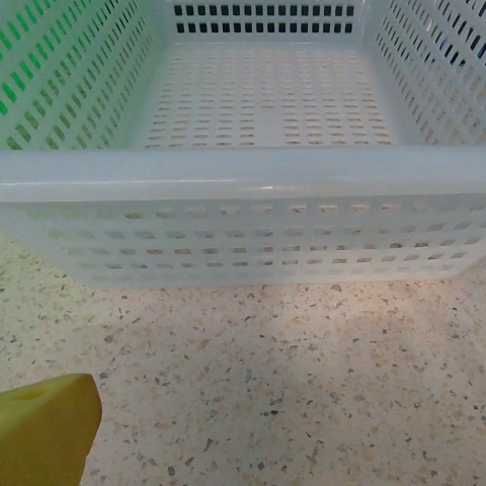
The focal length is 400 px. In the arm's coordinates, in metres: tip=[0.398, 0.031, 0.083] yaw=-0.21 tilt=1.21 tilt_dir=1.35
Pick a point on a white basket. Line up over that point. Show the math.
White basket: pixel (346, 177)
Where the gripper would land: (286, 473)
Gap right in the picture ≈ 0.012 m
Gap up in the picture ≈ 0.041 m
Picture right, in the arm's axes = (cos(yaw), sin(yaw)) = (cos(-0.21), sin(-0.21)) = (0.978, -0.208)
Picture up, in the arm's axes = (-sin(yaw), cos(yaw)) = (0.208, 0.978)
Move = gap right * picture right + gap up * picture up = 0.012 * (0.978, -0.208) + 0.041 * (0.208, 0.978) = (0.020, 0.038) m
Target = tip + move = (0.398, 0.031) + (0.020, 0.038) = (0.418, 0.069) m
Length of the move = sqrt(0.020^2 + 0.038^2) = 0.043 m
Lined up to begin with (within 0.02 m)? 0.043 >= 0.02, so no
